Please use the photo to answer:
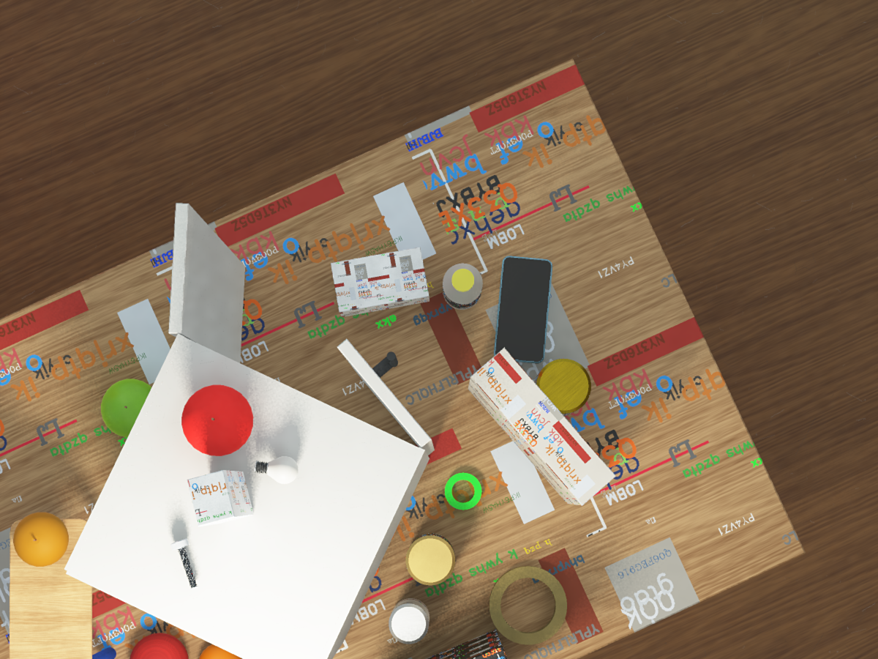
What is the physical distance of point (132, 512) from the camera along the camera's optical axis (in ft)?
6.975

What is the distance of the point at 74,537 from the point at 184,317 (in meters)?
0.502

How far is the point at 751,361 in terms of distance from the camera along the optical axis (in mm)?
3520

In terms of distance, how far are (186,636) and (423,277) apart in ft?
1.958

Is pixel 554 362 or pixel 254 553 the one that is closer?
pixel 254 553

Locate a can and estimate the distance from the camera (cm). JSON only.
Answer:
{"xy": [430, 559], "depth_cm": 261.0}

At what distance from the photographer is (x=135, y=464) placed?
83.87 inches

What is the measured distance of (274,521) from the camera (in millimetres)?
2125

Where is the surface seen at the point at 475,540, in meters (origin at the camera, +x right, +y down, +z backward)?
(0.051, 0.292, -2.733)

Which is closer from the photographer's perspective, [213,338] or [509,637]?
[213,338]

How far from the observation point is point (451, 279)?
2642 millimetres

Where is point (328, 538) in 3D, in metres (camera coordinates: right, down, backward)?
(-0.120, 0.226, -2.123)

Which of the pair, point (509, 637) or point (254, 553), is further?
point (509, 637)

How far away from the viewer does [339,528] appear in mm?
2124

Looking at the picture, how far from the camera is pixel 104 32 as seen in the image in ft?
11.720

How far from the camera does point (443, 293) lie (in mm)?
2724

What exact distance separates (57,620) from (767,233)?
5.183ft

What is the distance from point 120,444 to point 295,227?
1.279ft
